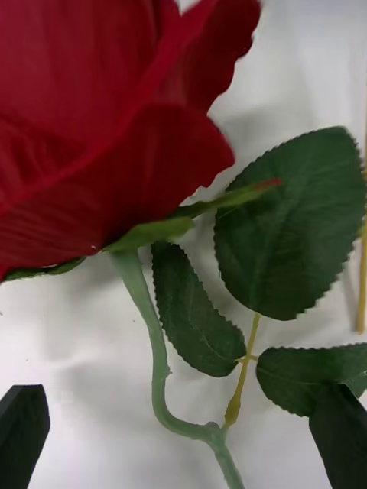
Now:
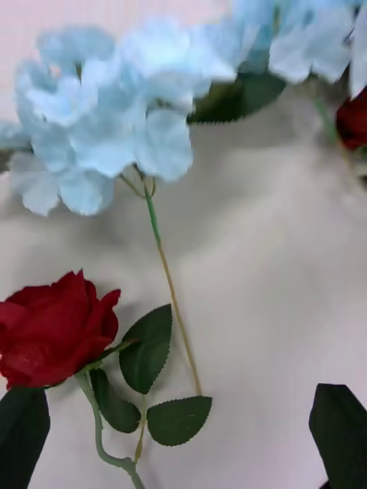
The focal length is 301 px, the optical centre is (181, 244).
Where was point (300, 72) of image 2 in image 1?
out of view
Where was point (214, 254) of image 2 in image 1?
out of view
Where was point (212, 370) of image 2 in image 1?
out of view
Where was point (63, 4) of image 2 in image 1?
out of view
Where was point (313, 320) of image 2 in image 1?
out of view
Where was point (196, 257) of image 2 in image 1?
out of view
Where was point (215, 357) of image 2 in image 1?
out of view
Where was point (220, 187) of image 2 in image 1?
out of view
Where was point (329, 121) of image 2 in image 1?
out of view
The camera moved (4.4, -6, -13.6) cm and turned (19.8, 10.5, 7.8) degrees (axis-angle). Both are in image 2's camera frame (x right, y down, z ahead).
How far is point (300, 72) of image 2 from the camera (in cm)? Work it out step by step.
Same point in image 1: out of view, so can't triangulate
Depth ≈ 23.2 cm
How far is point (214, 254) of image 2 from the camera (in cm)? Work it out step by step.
Same point in image 1: out of view, so can't triangulate
Depth ≈ 27.6 cm
